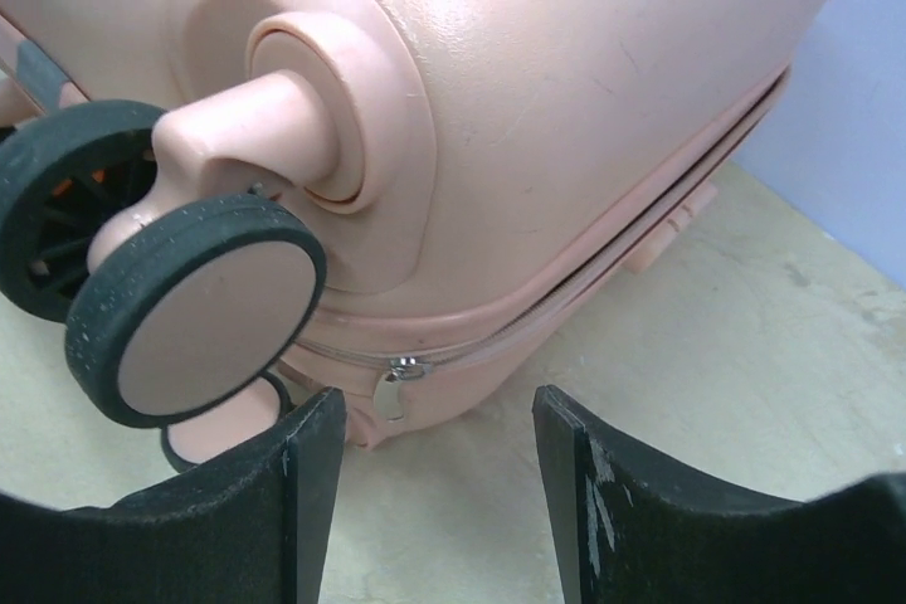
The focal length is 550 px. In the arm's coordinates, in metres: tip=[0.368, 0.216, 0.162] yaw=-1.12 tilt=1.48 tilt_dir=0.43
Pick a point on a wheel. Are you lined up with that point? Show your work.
Wheel: pixel (68, 173)
Going straight down, the gripper lands at: (398, 547)
Gap right in the image: about -0.079 m
Gap up in the image: about 0.014 m
Image right, in the arm's axes = (cos(yaw), sin(yaw)) = (cos(-1.12), sin(-1.12)) = (0.436, -0.900)
Image up, in the arm's axes = (-sin(yaw), cos(yaw)) = (0.900, 0.436)
Move = gap right * image right + gap up * image up = -0.079 * (0.436, -0.900) + 0.014 * (0.900, 0.436) = (-0.022, 0.077) m
Goal = tip + move = (0.368, 0.216) + (-0.022, 0.077) = (0.346, 0.293) m
Distance to move = sqrt((-0.022)^2 + 0.077^2) = 0.080 m
Lined up (within 0.02 m)? 0.080 >= 0.02, so no
